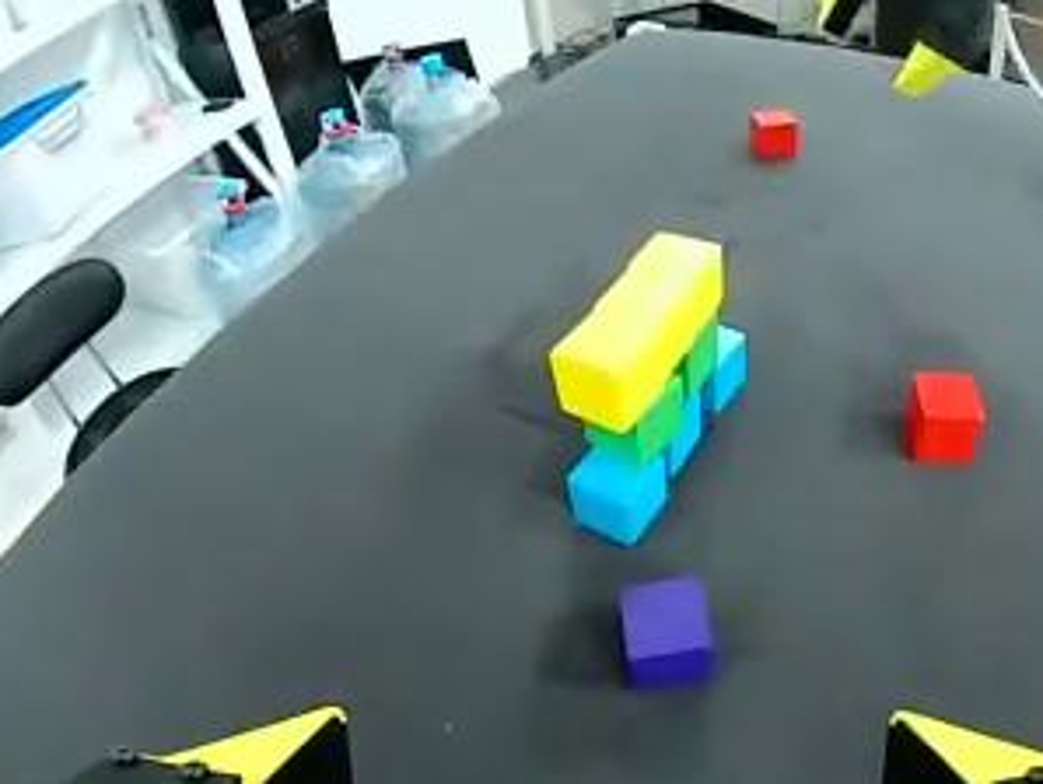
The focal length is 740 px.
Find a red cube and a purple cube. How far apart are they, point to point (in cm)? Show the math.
Red cube: at (943, 400), depth: about 31.2 cm
Purple cube: at (663, 614), depth: about 25.9 cm
Offset across the image: about 15.5 cm
Depth offset = 31.2 - 25.9 = 5.3 cm
Total distance = sqrt(offset across the image^2 + depth offset^2) = sqrt(15.5^2 + 5.3^2) = 16.4 cm
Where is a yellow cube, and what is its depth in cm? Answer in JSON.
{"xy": [631, 341], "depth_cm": 26.8}
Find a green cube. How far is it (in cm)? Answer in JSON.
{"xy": [638, 446], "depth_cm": 29.0}
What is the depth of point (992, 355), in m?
0.371
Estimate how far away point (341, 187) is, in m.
1.519
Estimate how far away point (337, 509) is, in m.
0.346
